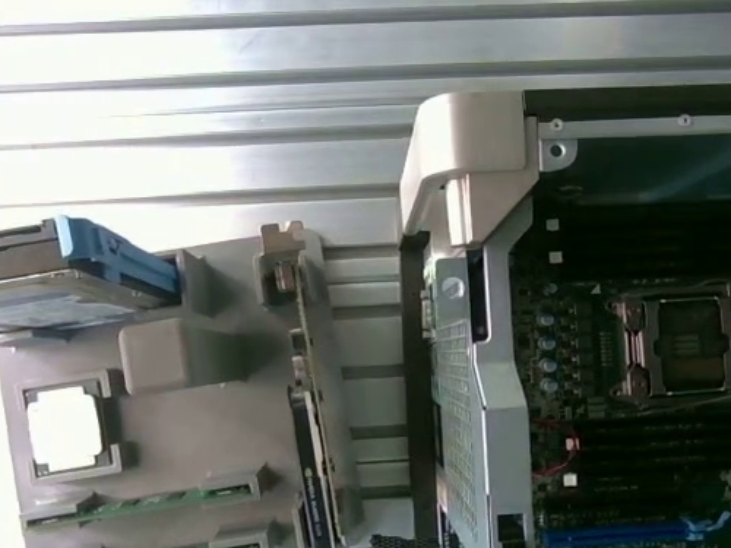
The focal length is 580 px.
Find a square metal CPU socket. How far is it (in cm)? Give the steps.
Pixel: (686, 336)
Opposite edges: (680, 288), (689, 397)
Size in the image = sqrt((689 - 680)**2 + (397 - 288)**2) = 109 px
True size ~ 7.0 cm
Depth = focal length * true size / size in the image = 580 * 7.0 / 109 = 37.2 cm
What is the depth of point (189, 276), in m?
0.339
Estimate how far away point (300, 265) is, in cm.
32.9
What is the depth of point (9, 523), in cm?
37.3
